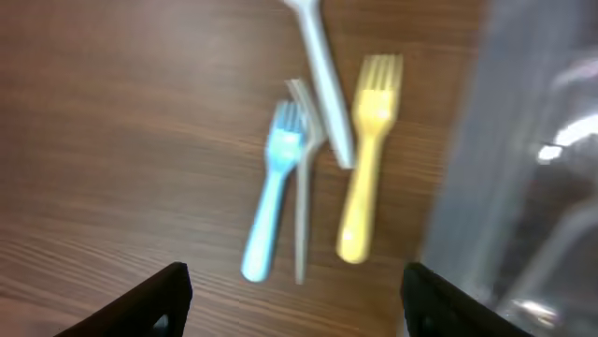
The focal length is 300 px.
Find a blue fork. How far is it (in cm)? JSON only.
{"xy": [268, 201], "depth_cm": 24.6}
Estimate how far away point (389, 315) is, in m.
0.26
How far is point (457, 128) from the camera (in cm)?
21.7
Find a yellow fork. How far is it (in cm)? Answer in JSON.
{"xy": [364, 165], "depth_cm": 22.9}
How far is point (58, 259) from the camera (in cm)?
30.4
